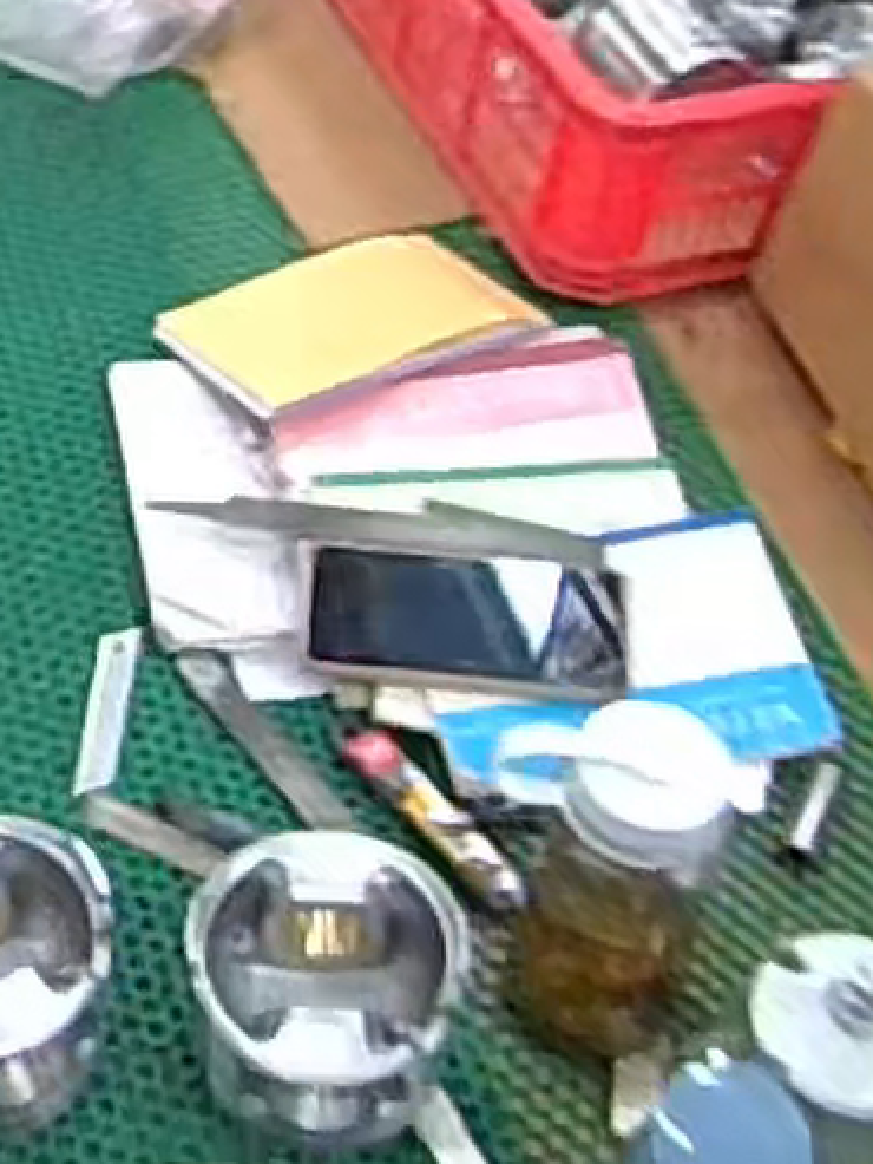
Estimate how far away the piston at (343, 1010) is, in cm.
80.1
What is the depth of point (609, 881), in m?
0.77
